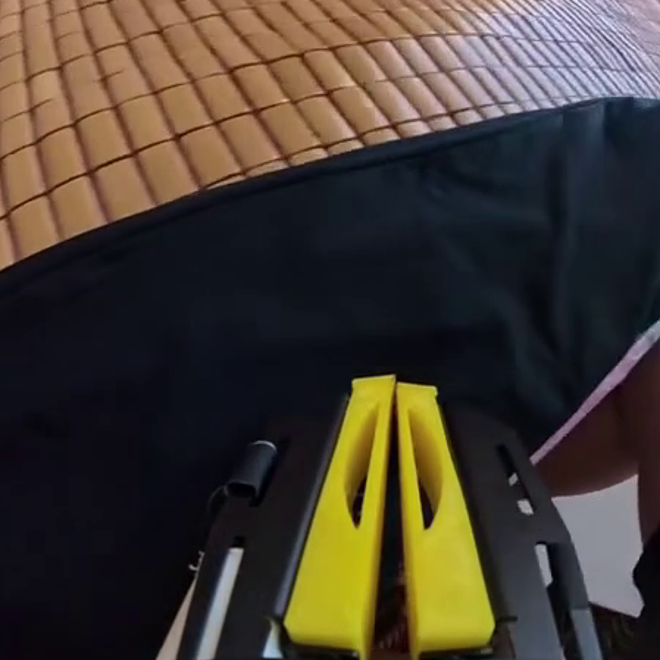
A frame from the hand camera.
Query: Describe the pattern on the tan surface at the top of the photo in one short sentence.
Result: It has a grid of small rectangular tiles separated by dark lines.
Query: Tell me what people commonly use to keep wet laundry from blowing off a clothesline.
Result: Clothespins
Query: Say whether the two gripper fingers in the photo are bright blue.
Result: No, they are yellow.
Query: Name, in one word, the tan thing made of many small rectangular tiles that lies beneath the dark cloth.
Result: Mat
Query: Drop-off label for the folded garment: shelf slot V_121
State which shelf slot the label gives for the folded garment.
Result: The folded garment goes in shelf slot V_121.
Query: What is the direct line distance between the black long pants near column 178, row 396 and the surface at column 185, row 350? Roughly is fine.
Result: 2 cm
